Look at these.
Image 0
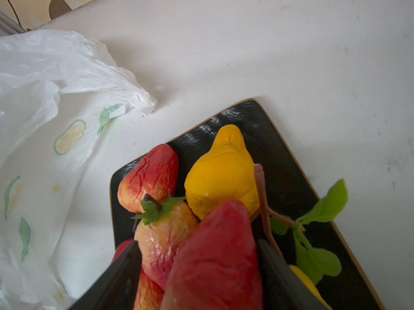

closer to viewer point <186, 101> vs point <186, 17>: Point <186, 101>.
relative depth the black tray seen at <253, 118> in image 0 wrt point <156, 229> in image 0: 55 mm.
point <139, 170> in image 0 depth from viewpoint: 172 mm.
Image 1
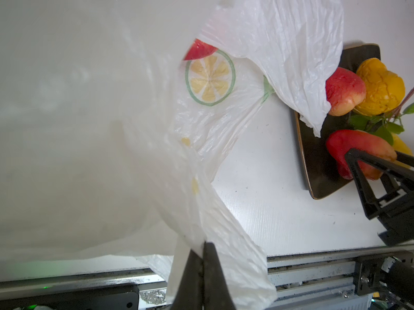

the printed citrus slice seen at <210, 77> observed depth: 214 mm.
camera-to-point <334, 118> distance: 294 mm.
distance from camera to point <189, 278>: 69 mm.
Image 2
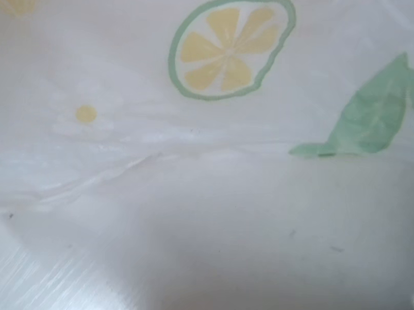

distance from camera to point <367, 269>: 170 mm.
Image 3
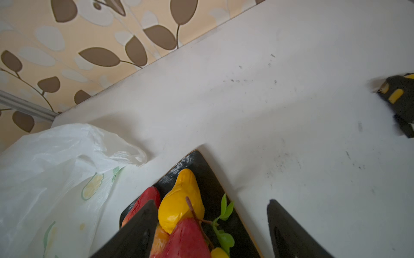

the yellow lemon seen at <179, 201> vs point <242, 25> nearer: The yellow lemon seen at <179, 201>.
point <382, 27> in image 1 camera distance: 333 mm.
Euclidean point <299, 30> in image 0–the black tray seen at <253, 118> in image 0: 131 mm.
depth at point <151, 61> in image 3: 520 mm.
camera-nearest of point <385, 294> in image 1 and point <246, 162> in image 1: Point <246, 162> in image 1.
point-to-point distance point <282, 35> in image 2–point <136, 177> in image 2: 97 mm.
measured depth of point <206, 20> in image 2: 199 mm.
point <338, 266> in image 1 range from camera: 333 mm.
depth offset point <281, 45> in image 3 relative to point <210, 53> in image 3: -88 mm.
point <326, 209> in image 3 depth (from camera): 183 mm.
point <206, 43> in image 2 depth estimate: 196 mm.
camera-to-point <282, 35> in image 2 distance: 196 mm.
